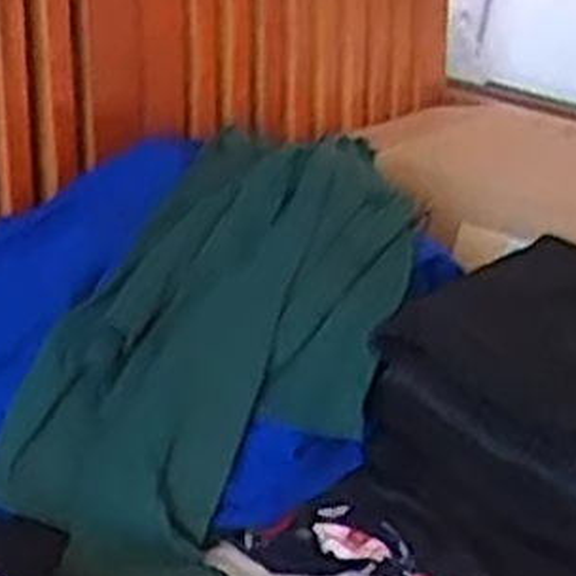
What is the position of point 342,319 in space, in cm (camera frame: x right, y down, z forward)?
(3.5, 2.0, 83.1)

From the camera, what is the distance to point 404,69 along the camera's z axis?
1.311 m

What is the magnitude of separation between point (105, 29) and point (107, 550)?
1.311ft

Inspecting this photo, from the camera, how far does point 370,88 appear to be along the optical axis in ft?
4.192

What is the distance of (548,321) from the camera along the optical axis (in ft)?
2.832

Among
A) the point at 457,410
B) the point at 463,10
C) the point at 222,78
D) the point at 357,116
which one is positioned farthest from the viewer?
the point at 463,10

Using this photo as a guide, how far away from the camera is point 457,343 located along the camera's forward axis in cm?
80.6

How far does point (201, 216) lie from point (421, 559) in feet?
0.865

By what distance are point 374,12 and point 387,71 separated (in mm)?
62

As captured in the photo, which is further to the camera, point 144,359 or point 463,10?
point 463,10

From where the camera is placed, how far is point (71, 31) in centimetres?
93.8

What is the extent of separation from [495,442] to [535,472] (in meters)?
0.030

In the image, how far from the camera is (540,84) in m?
2.259

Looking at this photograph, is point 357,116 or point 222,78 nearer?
point 222,78

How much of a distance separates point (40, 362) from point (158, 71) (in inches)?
11.83

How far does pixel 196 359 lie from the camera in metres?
0.817

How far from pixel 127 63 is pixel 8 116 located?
0.413 feet

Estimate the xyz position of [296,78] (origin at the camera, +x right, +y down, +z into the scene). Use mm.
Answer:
(7, -186, 1164)

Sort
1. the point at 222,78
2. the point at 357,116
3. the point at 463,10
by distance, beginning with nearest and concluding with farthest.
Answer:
the point at 222,78 → the point at 357,116 → the point at 463,10

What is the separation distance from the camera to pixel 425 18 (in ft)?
4.321

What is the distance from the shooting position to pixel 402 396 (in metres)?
0.831

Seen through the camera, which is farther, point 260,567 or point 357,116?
point 357,116

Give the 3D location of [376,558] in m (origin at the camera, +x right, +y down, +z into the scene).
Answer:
(0.057, 0.176, 0.831)
